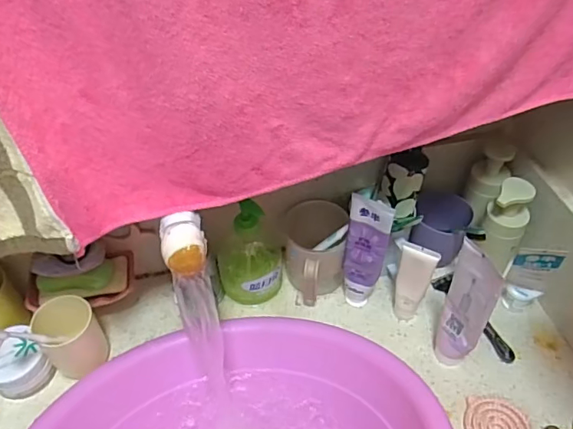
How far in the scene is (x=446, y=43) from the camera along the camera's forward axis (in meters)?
0.414

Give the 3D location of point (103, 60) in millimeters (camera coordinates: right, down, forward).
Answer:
(-134, -113, 373)

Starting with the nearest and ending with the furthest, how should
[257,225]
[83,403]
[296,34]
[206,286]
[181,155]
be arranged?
1. [296,34]
2. [181,155]
3. [206,286]
4. [83,403]
5. [257,225]

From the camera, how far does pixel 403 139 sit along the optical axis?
475mm

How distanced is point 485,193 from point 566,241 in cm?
11.2

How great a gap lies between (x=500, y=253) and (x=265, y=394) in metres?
0.347

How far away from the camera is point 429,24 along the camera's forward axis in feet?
1.307

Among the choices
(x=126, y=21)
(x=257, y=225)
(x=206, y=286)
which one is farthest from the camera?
(x=257, y=225)

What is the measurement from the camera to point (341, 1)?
0.364m

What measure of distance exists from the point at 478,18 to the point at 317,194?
352mm

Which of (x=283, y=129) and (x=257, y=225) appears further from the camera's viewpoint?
(x=257, y=225)

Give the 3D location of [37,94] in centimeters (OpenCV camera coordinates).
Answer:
(-18.4, -8.9, 37.8)

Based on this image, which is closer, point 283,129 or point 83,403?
point 283,129

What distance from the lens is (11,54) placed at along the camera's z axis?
1.156ft

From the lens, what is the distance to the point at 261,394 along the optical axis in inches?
24.98

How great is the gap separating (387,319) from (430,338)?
0.192ft

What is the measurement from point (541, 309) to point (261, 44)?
531mm

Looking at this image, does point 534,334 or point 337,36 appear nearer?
point 337,36

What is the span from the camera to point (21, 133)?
0.364 m

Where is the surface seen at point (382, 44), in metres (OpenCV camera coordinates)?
(0.075, -0.133, 0.398)

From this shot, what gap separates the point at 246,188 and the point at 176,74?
5.32 inches

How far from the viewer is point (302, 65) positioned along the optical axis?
39.5cm

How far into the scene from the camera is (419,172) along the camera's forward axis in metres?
0.638
